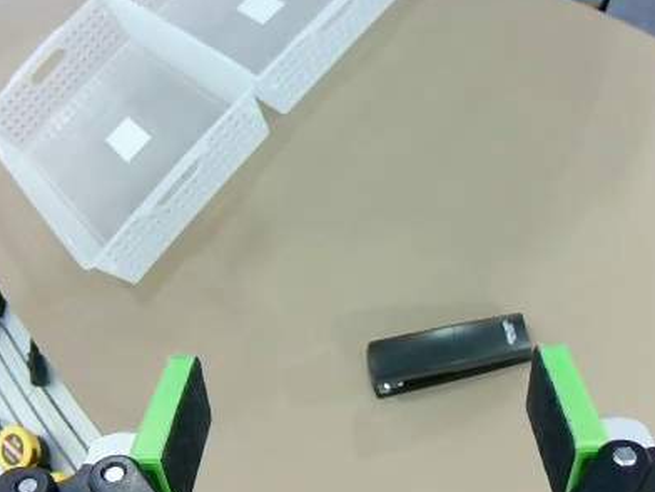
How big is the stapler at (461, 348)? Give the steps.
True size ≈ 11.4 cm
Opposite edges: (368, 372), (526, 332)
Size in pixels = √((526 − 368)² + (372 − 332)²) = 163 px
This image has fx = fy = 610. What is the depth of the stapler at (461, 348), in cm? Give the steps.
Distance from the camera = focal length × true size ÷ size in pixels = 610 × 11.4 ÷ 163 = 42.7 cm
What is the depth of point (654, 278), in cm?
42.7
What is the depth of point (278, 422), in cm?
44.7
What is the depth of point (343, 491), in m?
0.413
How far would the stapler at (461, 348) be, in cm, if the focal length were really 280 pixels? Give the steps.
Distance from the camera = focal length × true size ÷ size in pixels = 280 × 11.4 ÷ 163 = 19.6 cm
